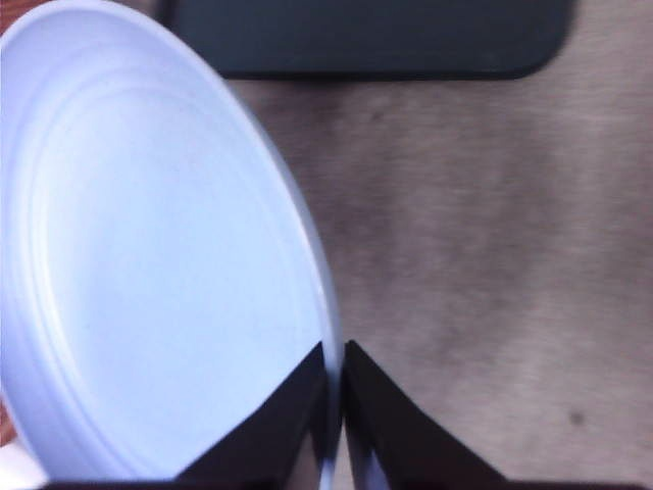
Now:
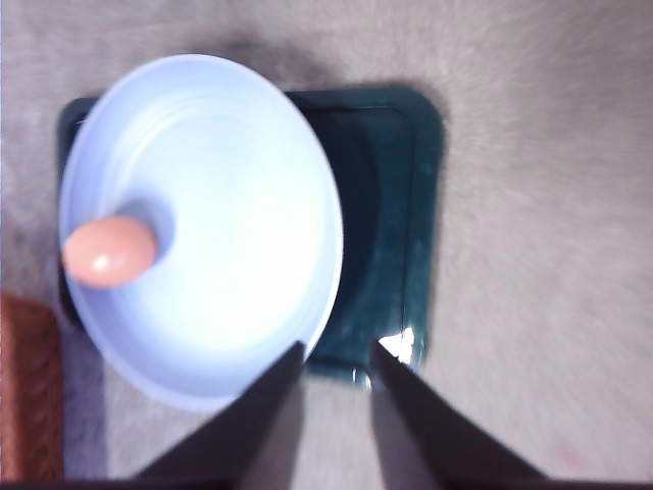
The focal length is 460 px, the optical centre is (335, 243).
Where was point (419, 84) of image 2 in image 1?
out of view
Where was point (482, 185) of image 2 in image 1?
out of view
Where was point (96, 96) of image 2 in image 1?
out of view
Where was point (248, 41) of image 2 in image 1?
out of view
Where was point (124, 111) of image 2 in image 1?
out of view
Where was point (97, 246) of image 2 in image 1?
out of view
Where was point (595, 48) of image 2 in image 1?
out of view
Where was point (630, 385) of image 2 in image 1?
out of view
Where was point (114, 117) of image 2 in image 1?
out of view
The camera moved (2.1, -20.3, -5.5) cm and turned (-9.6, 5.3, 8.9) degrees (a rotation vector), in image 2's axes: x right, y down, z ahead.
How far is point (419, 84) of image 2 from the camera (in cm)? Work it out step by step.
Same point in image 1: out of view, so can't triangulate
Depth by eye ≈ 23.7 cm
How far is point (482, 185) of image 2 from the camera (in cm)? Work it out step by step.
Same point in image 1: out of view, so can't triangulate
Depth by eye ≈ 23.2 cm
